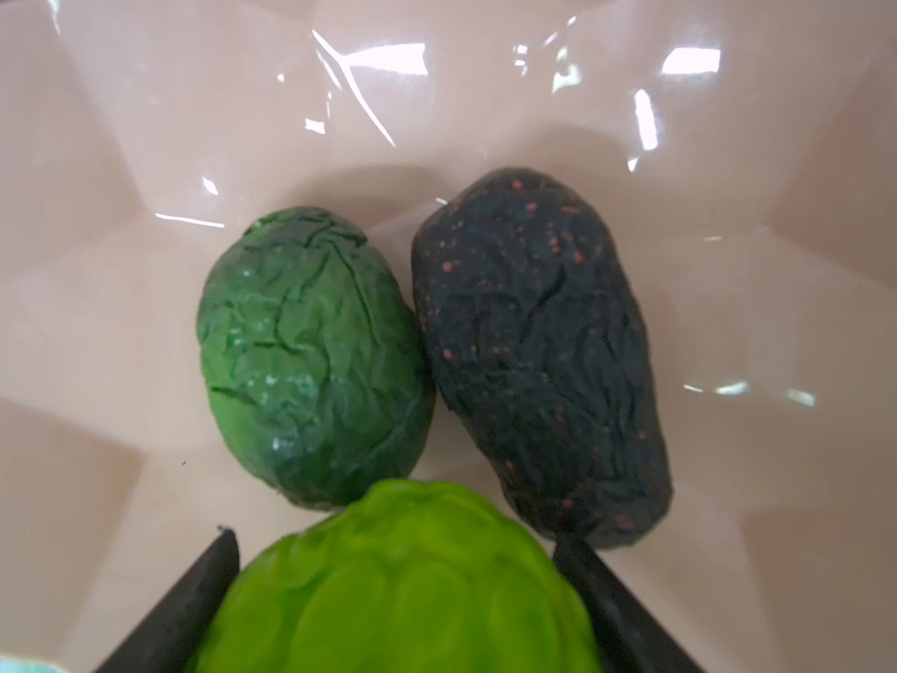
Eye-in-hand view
The vertical direction in the image that takes the gripper away from the green avocado at pixel (312, 356) is down.
Left/right direction to push the dark speckled avocado at pixel (540, 360) to the green avocado at pixel (312, 356): left.
